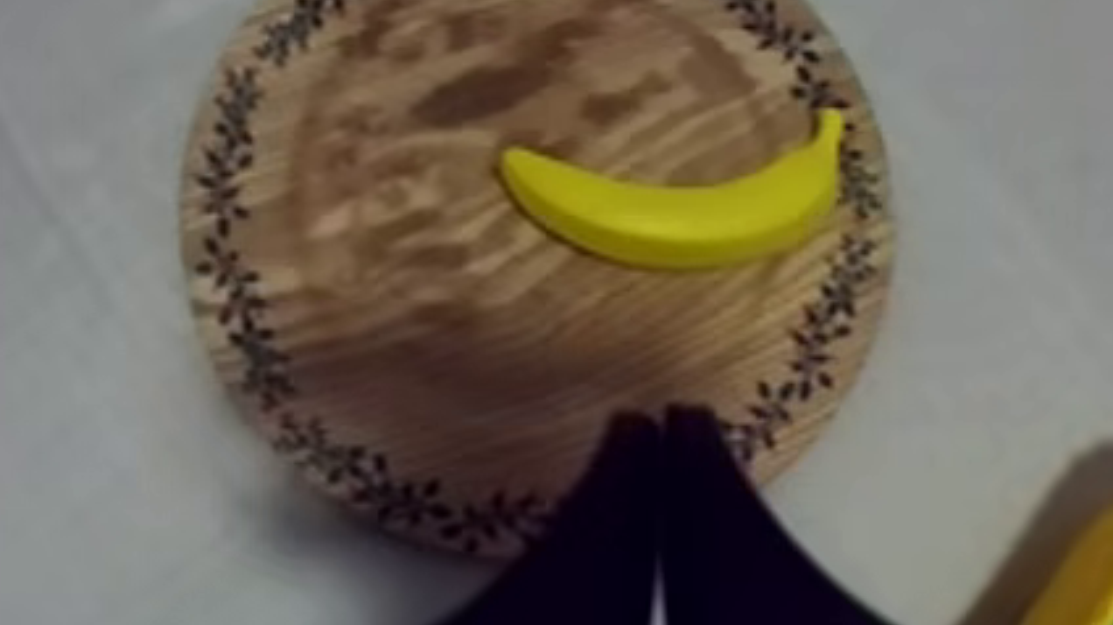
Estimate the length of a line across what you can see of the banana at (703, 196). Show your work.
Real size ≈ 12.5 cm
Endpoints: (532, 217), (839, 180)
Size in pixels = sqrt((839 - 532)^2 + (217 - 180)^2) = 309 px
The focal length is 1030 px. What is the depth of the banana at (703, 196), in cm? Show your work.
Distance = focal length * real size / size in pixels = 1030 * 12.5 / 309 = 41.7 cm
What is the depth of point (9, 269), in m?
0.364
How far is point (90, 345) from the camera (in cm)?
36.4
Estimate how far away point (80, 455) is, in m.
0.350
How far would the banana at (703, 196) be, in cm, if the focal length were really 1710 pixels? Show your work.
Distance = focal length * real size / size in pixels = 1710 * 12.5 / 309 = 69.2 cm
